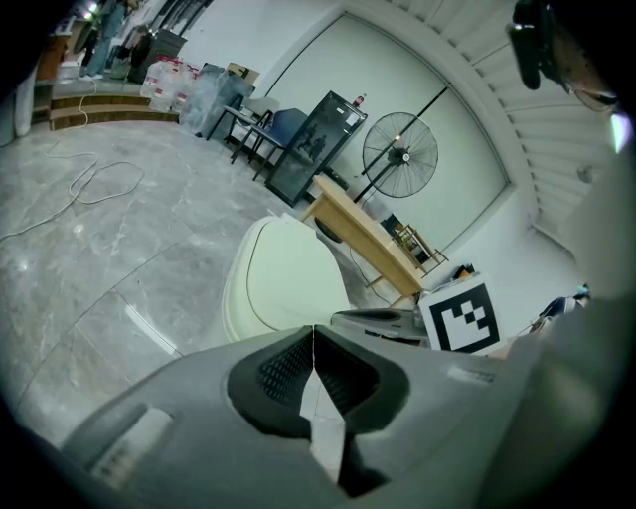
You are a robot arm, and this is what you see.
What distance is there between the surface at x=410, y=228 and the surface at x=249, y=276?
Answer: about 207cm
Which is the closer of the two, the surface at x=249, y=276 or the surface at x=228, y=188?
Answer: the surface at x=249, y=276
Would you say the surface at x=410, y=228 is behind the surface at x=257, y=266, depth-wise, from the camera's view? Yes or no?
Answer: yes
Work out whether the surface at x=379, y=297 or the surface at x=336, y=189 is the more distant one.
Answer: the surface at x=379, y=297
